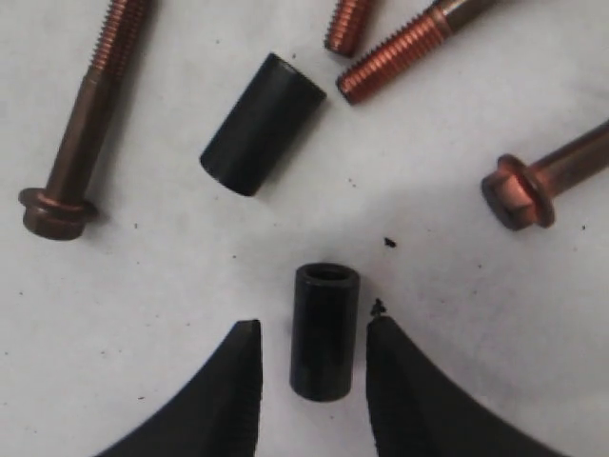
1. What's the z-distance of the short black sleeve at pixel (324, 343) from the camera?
12.5 centimeters.
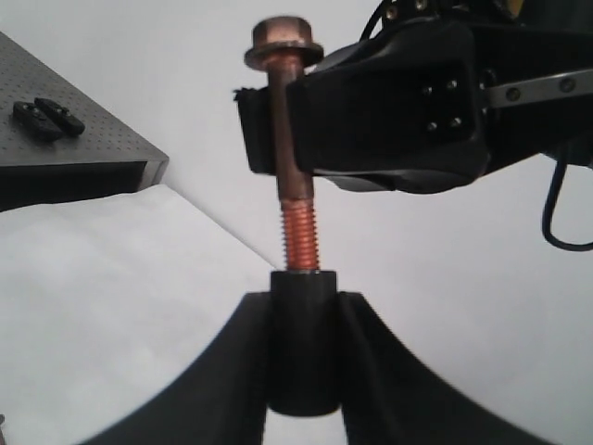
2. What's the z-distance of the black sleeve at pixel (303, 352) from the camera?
10.4 centimeters.
